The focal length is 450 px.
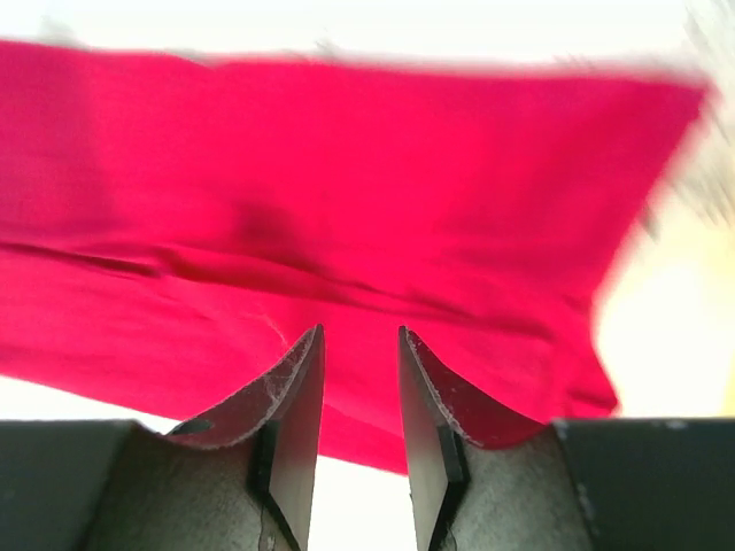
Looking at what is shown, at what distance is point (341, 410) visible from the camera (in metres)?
0.249

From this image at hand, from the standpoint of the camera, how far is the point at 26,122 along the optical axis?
9.94 inches

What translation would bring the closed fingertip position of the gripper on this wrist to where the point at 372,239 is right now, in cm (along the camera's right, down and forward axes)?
(0.5, -3.9, 7.0)

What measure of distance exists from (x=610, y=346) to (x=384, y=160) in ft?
0.461

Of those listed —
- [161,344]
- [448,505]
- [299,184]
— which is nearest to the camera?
[448,505]

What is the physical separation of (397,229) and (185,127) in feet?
0.394

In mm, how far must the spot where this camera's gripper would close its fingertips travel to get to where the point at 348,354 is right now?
92

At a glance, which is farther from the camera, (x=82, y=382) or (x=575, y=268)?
(x=82, y=382)

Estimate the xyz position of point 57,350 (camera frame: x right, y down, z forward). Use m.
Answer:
(-0.202, 0.049, 0.292)

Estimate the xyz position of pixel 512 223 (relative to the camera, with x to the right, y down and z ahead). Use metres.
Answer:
(0.065, -0.024, 0.199)

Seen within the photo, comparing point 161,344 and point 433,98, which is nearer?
point 433,98

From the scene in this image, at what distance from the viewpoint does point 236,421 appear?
7.6cm

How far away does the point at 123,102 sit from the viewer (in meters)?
0.234

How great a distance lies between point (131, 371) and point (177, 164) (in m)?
0.136

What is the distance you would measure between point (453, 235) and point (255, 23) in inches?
5.56

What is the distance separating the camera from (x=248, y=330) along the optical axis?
25.0 centimetres

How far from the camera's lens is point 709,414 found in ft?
0.698

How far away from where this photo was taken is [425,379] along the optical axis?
9.9cm

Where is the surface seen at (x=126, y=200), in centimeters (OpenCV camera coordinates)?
(-13.2, -4.2, 24.7)

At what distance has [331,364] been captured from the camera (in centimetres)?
24.2

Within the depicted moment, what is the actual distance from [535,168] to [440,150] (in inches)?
1.67

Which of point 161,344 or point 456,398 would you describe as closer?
point 456,398

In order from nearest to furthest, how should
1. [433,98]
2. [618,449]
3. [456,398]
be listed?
[618,449] < [456,398] < [433,98]

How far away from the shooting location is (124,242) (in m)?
0.253

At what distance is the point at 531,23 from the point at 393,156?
0.265 feet

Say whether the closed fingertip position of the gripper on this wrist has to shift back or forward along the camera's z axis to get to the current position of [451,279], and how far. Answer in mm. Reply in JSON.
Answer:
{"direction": "forward", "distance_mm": 64}

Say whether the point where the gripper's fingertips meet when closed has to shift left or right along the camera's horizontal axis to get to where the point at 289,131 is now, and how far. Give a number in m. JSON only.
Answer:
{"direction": "left", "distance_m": 0.034}
